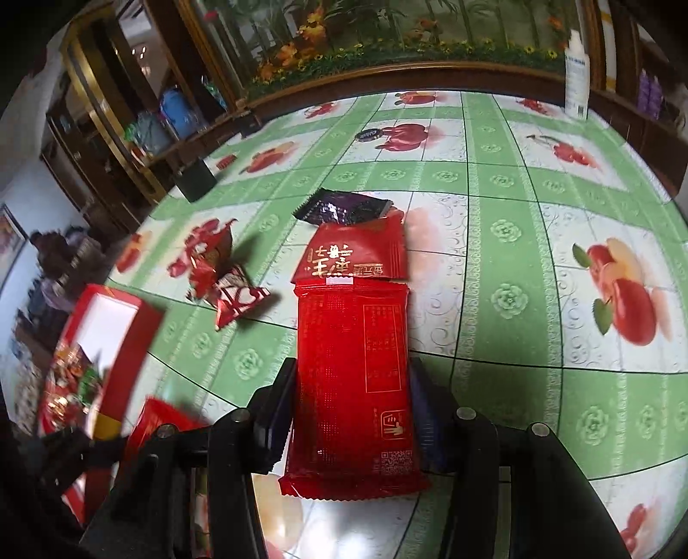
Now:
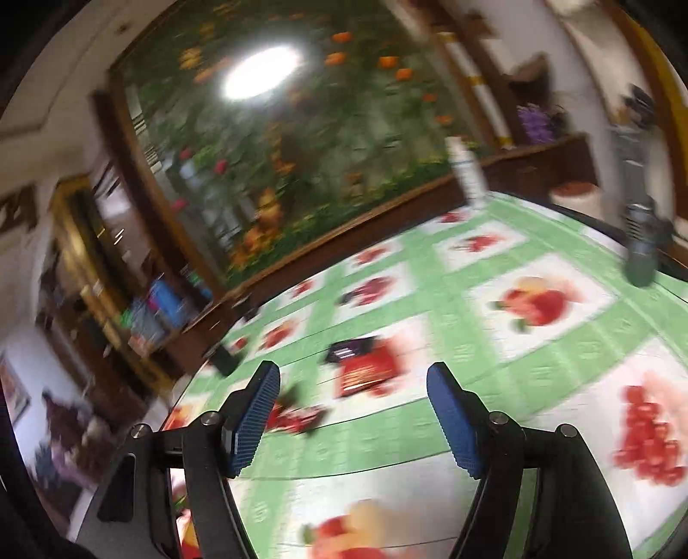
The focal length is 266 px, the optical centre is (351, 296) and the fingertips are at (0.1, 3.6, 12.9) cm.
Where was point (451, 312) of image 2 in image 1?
[509, 219]
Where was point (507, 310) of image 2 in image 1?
[587, 272]
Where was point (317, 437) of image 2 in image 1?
[250, 338]
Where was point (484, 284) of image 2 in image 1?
[566, 209]
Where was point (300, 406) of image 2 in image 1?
[247, 275]
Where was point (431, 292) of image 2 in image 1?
[487, 175]
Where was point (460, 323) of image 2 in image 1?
[518, 246]
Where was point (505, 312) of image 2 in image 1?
[584, 272]
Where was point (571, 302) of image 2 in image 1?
[658, 327]
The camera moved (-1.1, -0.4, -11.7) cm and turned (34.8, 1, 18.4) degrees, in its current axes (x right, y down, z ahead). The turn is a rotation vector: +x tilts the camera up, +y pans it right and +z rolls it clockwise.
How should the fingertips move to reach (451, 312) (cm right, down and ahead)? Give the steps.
Match in image 1: (509, 219)
Lens distortion: too large to triangulate
Depth ≈ 29.3 cm
Right of the camera ≈ 11.7 cm
Down from the camera ≈ 1.9 cm
From the fingertips = (right, down, depth) − fingertips = (11.7, 1.9, 29.3) − (0.1, 3.6, 12.9) = (11.6, -1.7, 16.4) cm
Between the fingers? no
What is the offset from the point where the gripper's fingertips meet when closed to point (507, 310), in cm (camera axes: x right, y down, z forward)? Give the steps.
Match in image 1: (587, 272)
Lens distortion: too large to triangulate
Depth ≈ 24.3 cm
Right of the camera ≈ 16.3 cm
Down from the camera ≈ 1.5 cm
From the fingertips = (right, down, depth) − fingertips = (16.3, 1.5, 24.3) − (0.1, 3.6, 12.9) = (16.2, -2.1, 11.4) cm
Between the fingers? no
